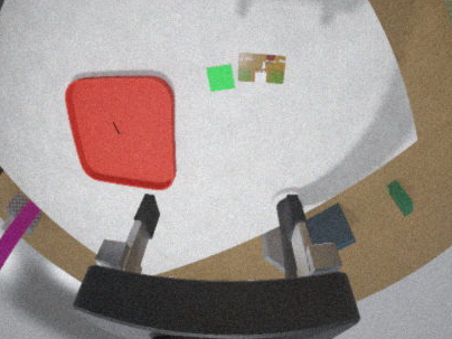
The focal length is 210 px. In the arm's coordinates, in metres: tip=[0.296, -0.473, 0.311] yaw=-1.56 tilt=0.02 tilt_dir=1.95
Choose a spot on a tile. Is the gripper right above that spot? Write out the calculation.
Tile: pixel (220, 77)
Where the gripper would land: (231, 95)
Offset right in the image ≈ -0.019 m
Offset up in the image ≈ 0.034 m
Image right, in the arm's axes = (cos(yaw), sin(yaw)) = (cos(-1.56), sin(-1.56)) = (0.011, -1.000)
Image up, in the arm's axes = (-sin(yaw), cos(yaw)) = (1.000, 0.011)
Move = offset right × image right + offset up × image up = -0.019 × (0.011, -1.000) + 0.034 × (1.000, 0.011) = (0.034, 0.019) m
Goal = tip + move = (0.296, -0.473) + (0.034, 0.019) = (0.330, -0.454) m
Length of the move = √(0.034² + 0.019²) = 0.039 m
Lined up (within 0.02 m)? 0.039 ≥ 0.02, so no
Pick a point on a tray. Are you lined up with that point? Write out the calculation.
Tray: pixel (133, 124)
Where the gripper would land: (231, 95)
Offset right in the image ≈ -0.211 m
Offset up in the image ≈ -0.055 m
Image right, in the arm's axes = (cos(yaw), sin(yaw)) = (cos(-1.56), sin(-1.56)) = (0.011, -1.000)
Image up, in the arm's axes = (-sin(yaw), cos(yaw)) = (1.000, 0.011)
Move = offset right × image right + offset up × image up = -0.211 × (0.011, -1.000) + (-0.055) × (1.000, 0.011) = (-0.057, 0.210) m
Goal = tip + move = (0.296, -0.473) + (-0.057, 0.210) = (0.239, -0.263) m
Length of the move = √((-0.057)² + 0.210²) = 0.218 m
Lined up (within 0.02 m)? 0.218 ≥ 0.02, so no
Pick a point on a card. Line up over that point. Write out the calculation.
Card: pixel (261, 67)
Where the gripper would land: (231, 95)
Offset right in the image ≈ 0.055 m
Offset up in the image ≈ 0.053 m
Image right, in the arm's axes = (cos(yaw), sin(yaw)) = (cos(-1.56), sin(-1.56)) = (0.011, -1.000)
Image up, in the arm's axes = (-sin(yaw), cos(yaw)) = (1.000, 0.011)
Move = offset right × image right + offset up × image up = 0.055 × (0.011, -1.000) + 0.053 × (1.000, 0.011) = (0.054, -0.054) m
Goal = tip + move = (0.296, -0.473) + (0.054, -0.054) = (0.350, -0.527) m
Length of the move = √(0.054² + (-0.054)²) = 0.076 m
Lined up before the move (within 0.02 m)? 0.076 ≥ 0.02, so no
